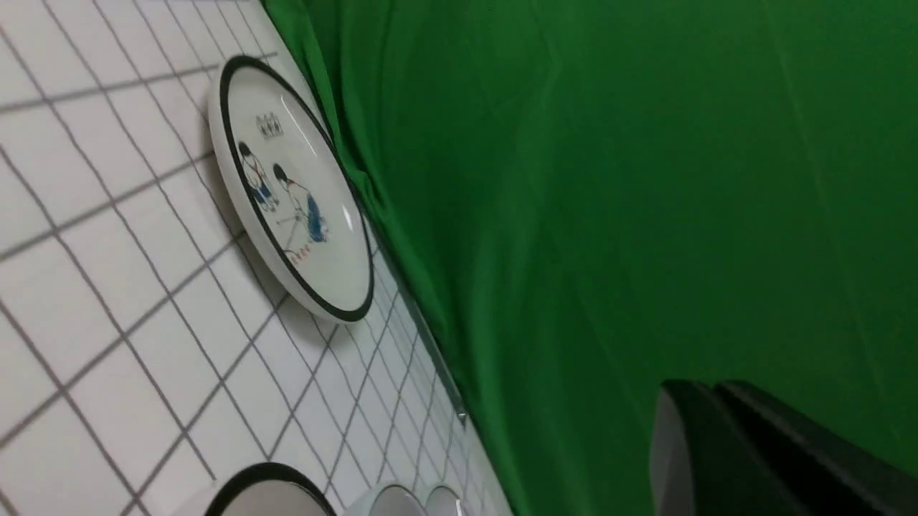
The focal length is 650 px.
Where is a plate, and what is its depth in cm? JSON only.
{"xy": [288, 187], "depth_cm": 44.8}
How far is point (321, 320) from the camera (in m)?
0.436
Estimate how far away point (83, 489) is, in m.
0.211
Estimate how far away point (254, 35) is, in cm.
51.8
